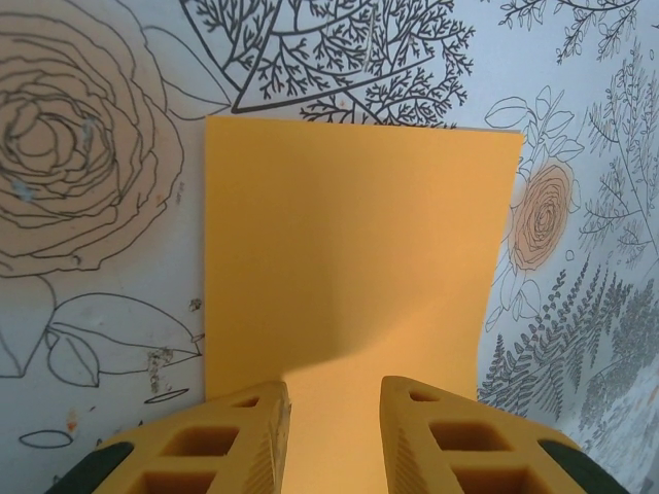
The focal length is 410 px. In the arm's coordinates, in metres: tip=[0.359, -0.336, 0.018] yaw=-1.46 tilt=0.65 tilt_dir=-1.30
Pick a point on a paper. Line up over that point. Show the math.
Paper: pixel (350, 237)
Where the gripper would land: (316, 383)
Offset right in the image ≈ 0.010 m
Offset up in the image ≈ 0.036 m
Image right, in the arm's axes = (cos(yaw), sin(yaw)) = (cos(-1.46), sin(-1.46)) = (0.111, -0.994)
Image up, in the arm's axes = (-sin(yaw), cos(yaw)) = (0.994, 0.111)
Move = offset right × image right + offset up × image up = 0.010 × (0.111, -0.994) + 0.036 × (0.994, 0.111) = (0.037, -0.006) m
Goal = tip + move = (0.359, -0.336) + (0.037, -0.006) = (0.396, -0.342) m
Length of the move = √(0.037² + (-0.006)²) = 0.037 m
Lined up before the move (within 0.02 m)? 0.037 ≥ 0.02, so no
